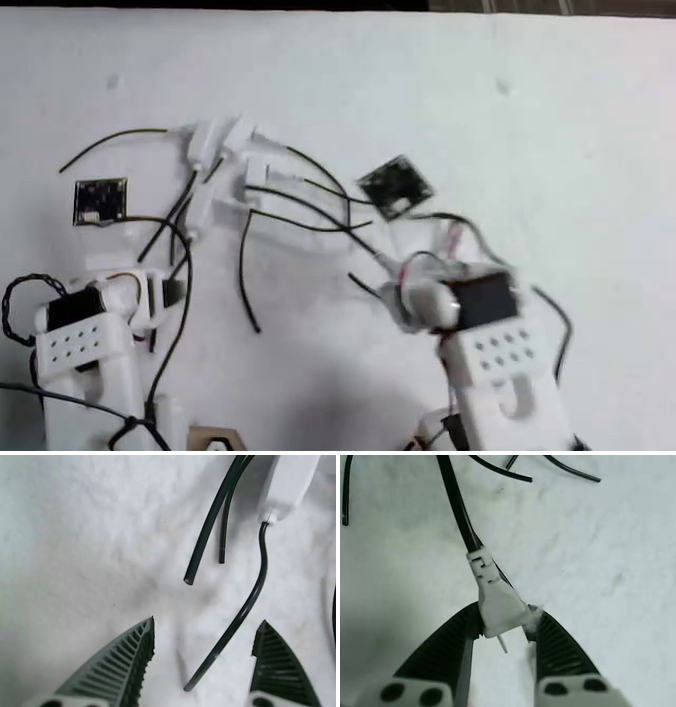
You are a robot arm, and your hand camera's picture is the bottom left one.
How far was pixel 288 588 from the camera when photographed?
0.149 metres

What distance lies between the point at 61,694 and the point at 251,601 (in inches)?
3.62

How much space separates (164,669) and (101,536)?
0.098 meters

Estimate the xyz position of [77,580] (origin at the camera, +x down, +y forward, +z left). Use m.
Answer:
(0.000, 0.161, 0.062)

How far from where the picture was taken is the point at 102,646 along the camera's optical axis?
15.8 cm

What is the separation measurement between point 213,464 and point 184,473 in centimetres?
1.9

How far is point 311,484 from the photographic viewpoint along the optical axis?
0.146m

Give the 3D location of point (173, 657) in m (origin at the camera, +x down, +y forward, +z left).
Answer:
(0.050, 0.156, -0.003)

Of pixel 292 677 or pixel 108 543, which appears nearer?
pixel 292 677

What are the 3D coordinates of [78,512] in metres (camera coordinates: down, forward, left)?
(-0.046, 0.159, 0.060)

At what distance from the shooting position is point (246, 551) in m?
0.151

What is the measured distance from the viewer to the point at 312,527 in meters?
0.147

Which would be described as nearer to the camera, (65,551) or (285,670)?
(285,670)

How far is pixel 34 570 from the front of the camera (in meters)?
0.163

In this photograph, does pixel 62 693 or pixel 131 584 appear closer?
pixel 62 693

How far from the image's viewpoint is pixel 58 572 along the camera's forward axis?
16.2 centimetres

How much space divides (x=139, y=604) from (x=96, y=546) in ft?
0.159

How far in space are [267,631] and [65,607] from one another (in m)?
0.127

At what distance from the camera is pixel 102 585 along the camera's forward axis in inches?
6.27

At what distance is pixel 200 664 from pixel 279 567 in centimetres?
8.0

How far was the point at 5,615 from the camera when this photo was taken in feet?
0.543
